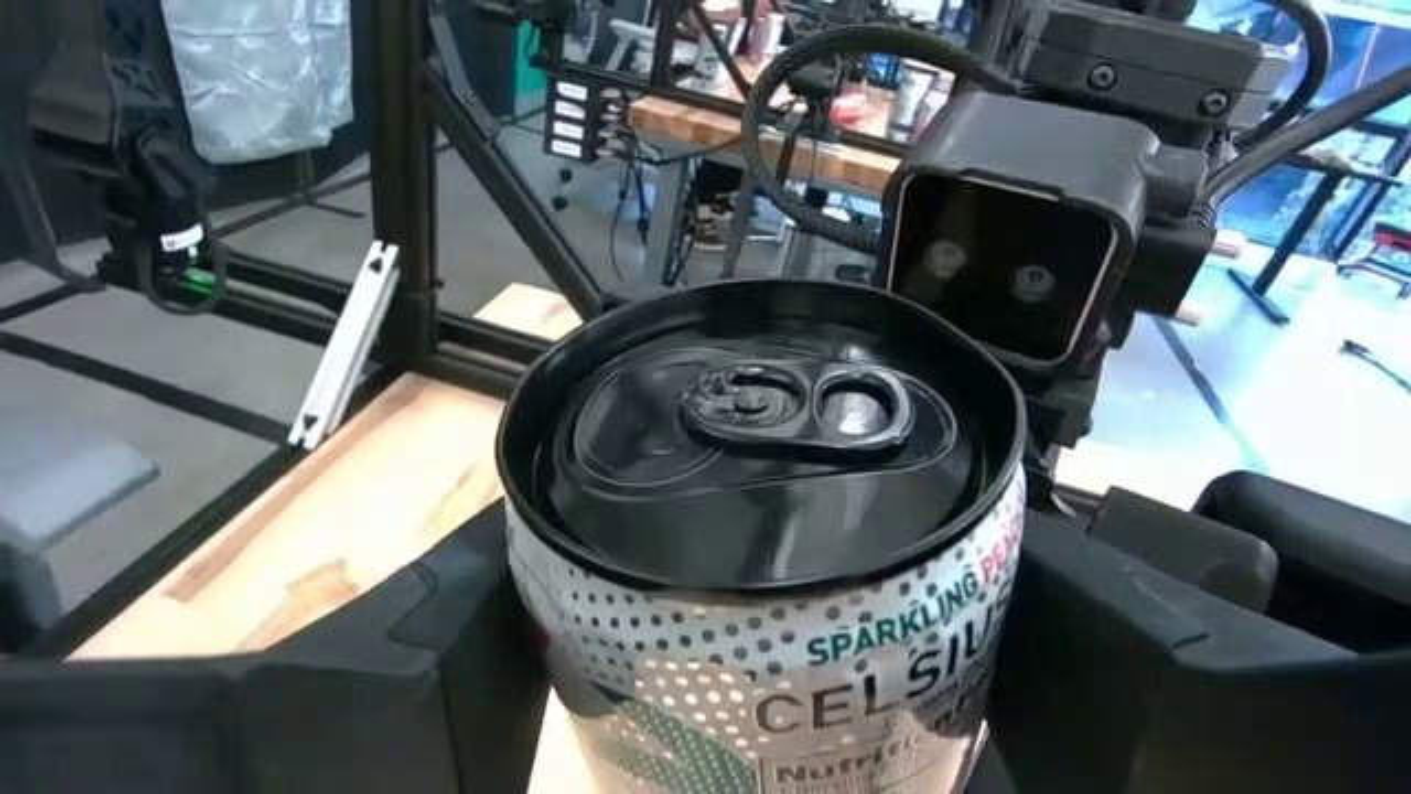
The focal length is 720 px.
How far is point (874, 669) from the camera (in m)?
0.068
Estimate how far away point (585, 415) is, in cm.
8.7
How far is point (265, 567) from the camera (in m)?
0.396
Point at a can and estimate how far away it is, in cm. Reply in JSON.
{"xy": [761, 442], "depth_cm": 7.6}
